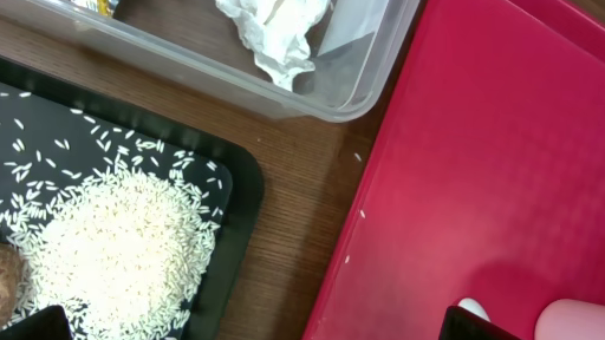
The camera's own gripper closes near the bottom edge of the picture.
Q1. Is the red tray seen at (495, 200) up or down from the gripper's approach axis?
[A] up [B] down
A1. B

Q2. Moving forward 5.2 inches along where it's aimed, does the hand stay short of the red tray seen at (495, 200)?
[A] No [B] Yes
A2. B

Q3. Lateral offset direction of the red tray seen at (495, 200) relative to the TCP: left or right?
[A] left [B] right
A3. B

